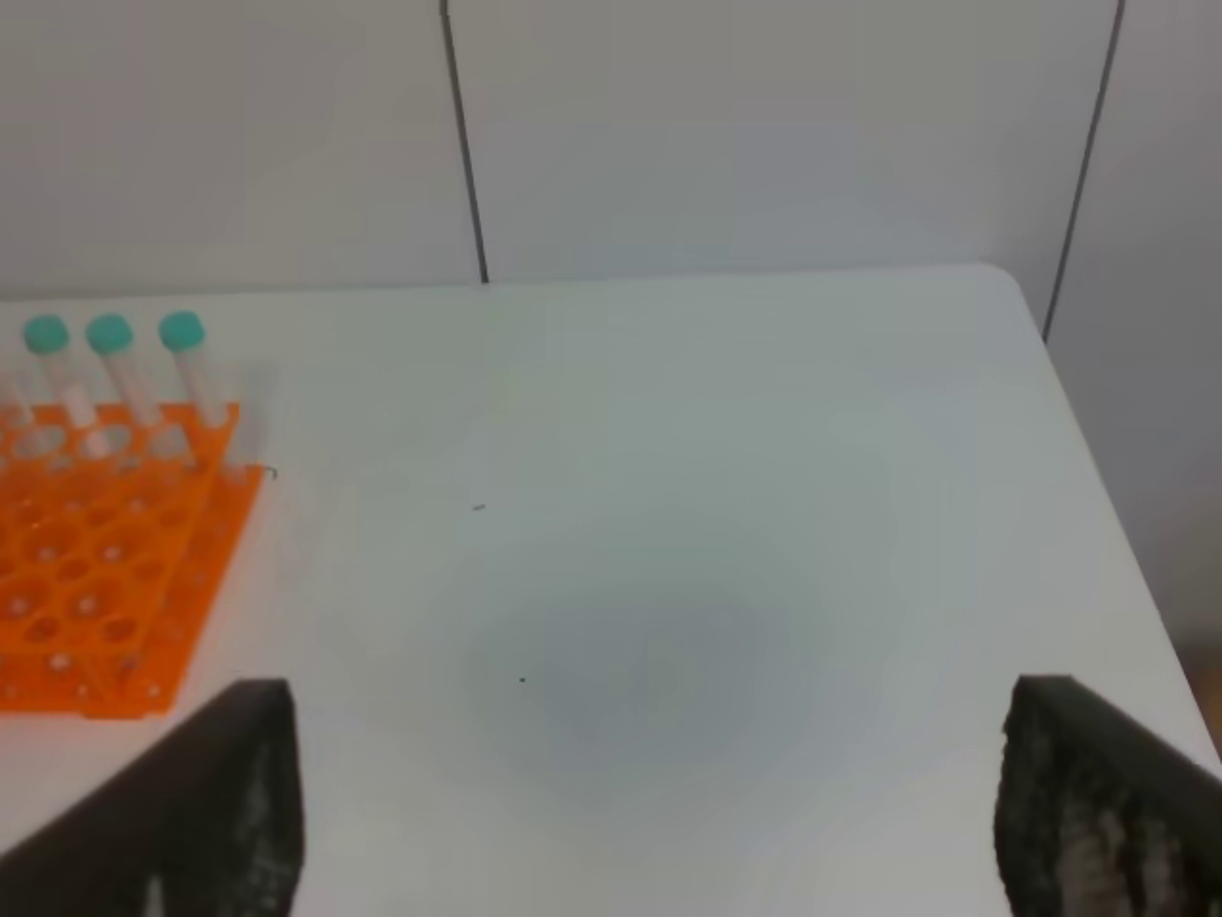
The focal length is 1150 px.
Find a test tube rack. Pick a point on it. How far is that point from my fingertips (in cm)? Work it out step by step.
Where the fingertips would meet: pixel (652, 760), depth: about 12.0 cm
Test tube rack: pixel (117, 543), depth: about 57.6 cm
Forward = object depth - fingertip depth = 57.6 - 12.0 = 45.6 cm
Right of the fingertips: about -24.8 cm
Down from the fingertips: about 0.8 cm
Distance = sqrt(forward^2 + right^2 + down^2) = sqrt(45.6^2 + (-24.8)^2 + 0.8^2) = 51.9 cm
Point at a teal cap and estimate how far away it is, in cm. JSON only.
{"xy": [44, 333], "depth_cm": 60.1}
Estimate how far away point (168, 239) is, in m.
0.801
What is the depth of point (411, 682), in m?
0.564
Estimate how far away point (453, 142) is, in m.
0.746
